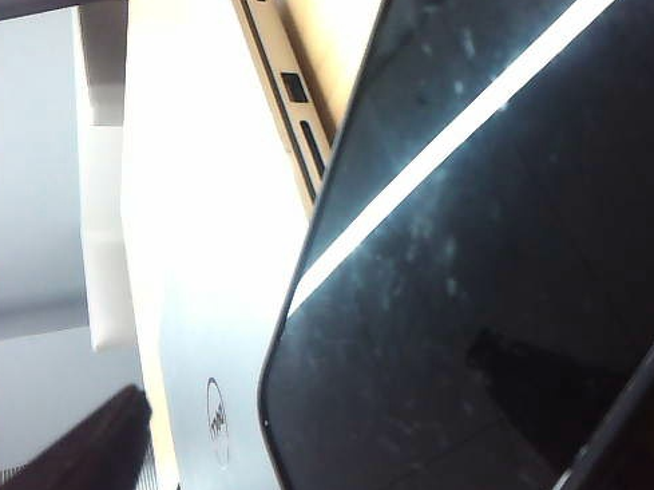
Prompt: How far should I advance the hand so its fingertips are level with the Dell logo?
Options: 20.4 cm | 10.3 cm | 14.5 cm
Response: 10.3 cm

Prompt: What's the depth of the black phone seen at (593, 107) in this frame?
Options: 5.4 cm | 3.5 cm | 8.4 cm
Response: 8.4 cm

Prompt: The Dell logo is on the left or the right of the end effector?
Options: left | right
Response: left

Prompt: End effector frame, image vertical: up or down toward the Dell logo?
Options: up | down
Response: down

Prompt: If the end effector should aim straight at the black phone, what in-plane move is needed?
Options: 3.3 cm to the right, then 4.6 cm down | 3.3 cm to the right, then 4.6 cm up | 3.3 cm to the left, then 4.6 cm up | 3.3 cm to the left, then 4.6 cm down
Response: 3.3 cm to the right, then 4.6 cm up

